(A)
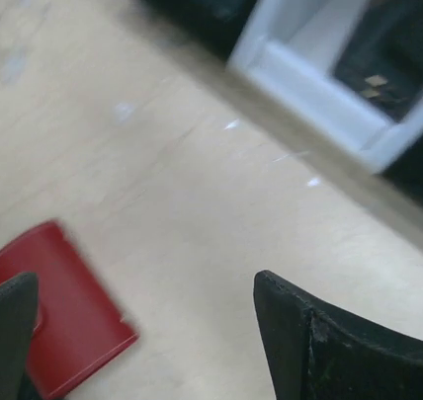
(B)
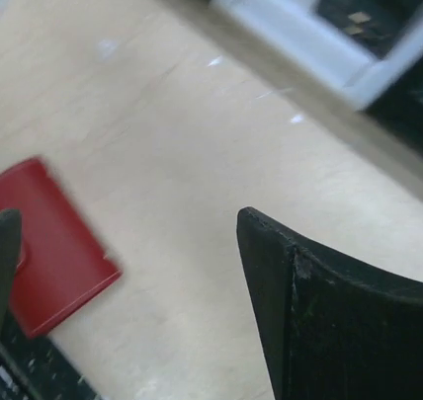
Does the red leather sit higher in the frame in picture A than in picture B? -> no
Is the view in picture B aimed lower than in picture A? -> yes
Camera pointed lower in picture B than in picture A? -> yes
